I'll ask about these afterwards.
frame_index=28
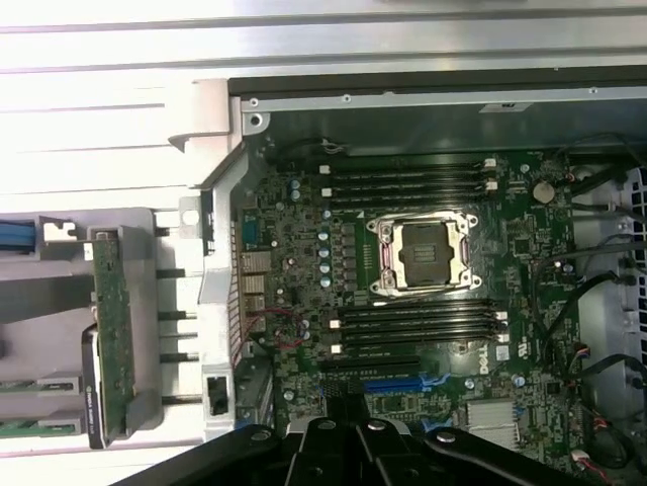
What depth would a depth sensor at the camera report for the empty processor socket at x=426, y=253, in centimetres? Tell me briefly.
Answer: Estimated at 36.0 centimeters.
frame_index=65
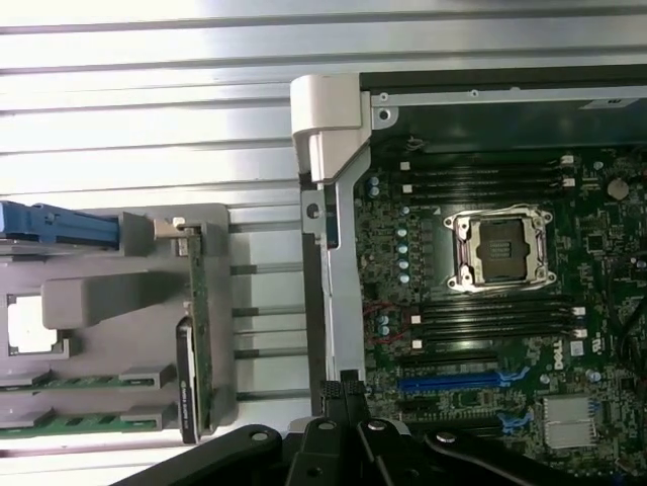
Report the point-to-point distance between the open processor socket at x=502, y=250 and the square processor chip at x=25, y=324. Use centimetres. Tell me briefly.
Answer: About 43.4 centimeters apart.
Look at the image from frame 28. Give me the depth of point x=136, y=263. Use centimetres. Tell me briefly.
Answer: Roughly 37.1 centimeters from the viewpoint.
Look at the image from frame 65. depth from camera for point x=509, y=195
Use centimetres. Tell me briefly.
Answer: It's about 36.3 centimeters away.
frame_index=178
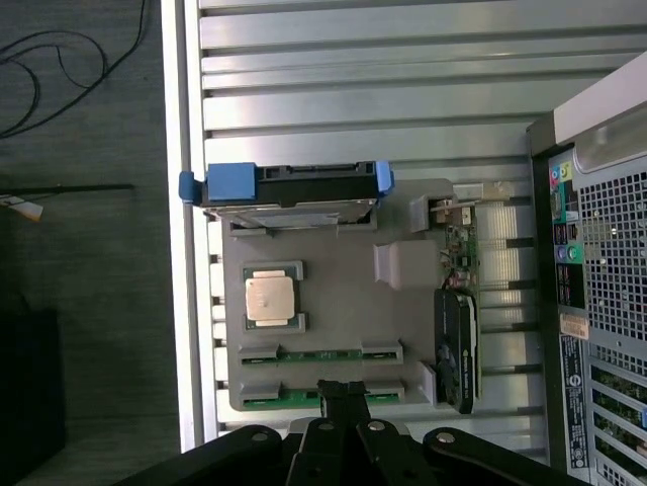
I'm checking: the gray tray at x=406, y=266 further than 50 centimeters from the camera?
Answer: No.
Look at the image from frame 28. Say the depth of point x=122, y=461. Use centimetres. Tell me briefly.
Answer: It's roughly 37.0 centimeters from the lens.
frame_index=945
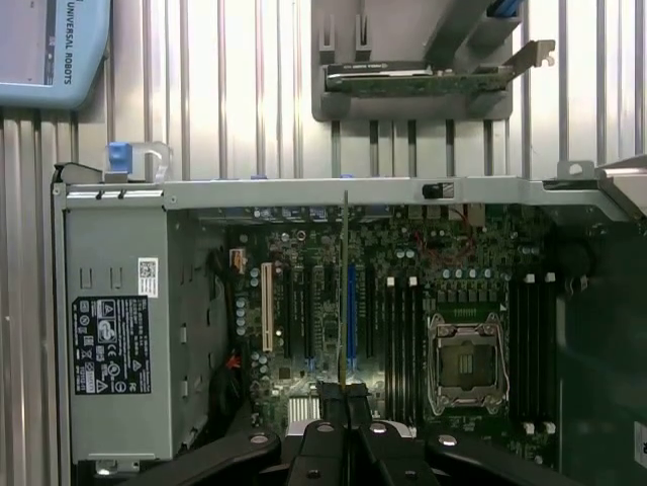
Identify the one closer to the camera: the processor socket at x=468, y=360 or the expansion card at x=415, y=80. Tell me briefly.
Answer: Should be the expansion card.
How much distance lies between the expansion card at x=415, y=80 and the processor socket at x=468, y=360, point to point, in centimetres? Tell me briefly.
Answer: That's roughly 27.0 centimeters.
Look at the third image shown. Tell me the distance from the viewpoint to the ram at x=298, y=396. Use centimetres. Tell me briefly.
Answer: The ram at x=298, y=396 sits about 35.5 centimeters away.
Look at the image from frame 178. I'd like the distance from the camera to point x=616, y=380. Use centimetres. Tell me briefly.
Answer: That's 31.4 centimeters.
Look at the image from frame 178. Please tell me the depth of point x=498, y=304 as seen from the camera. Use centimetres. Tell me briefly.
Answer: Maybe 37.6 centimeters.
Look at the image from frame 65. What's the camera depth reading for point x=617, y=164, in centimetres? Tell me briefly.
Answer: Around 36.9 centimeters.
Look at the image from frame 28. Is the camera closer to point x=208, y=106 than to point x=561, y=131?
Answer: Yes.
